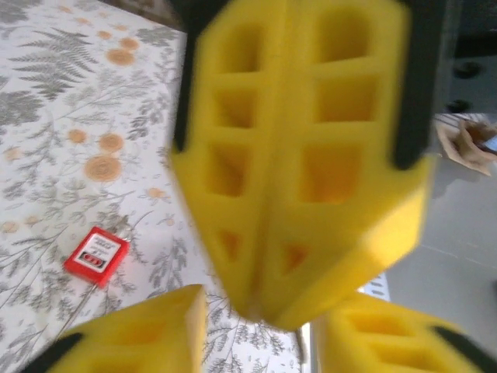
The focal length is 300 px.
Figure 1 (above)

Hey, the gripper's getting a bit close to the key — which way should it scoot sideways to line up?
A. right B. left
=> B
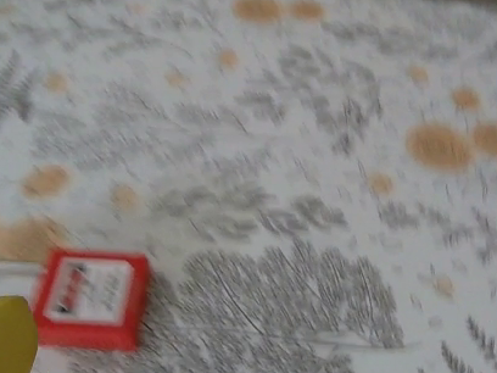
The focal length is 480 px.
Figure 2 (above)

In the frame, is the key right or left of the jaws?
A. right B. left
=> B
